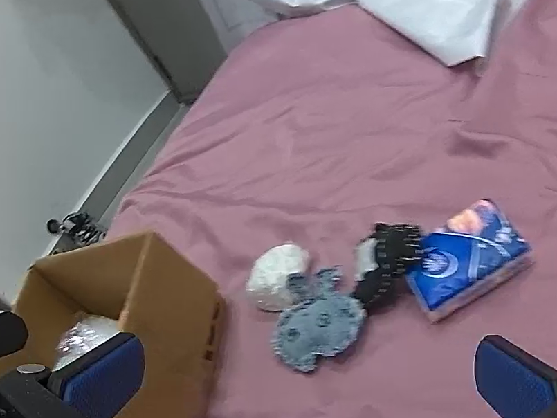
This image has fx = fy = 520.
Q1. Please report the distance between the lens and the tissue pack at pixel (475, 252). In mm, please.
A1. around 296 mm

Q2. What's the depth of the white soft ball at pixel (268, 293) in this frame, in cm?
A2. around 35.9 cm

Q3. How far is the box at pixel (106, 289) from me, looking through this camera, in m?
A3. around 0.406 m

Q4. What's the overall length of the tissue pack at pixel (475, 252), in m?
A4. around 0.072 m

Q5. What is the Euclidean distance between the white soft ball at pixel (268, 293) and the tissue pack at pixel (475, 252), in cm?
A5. around 14.6 cm

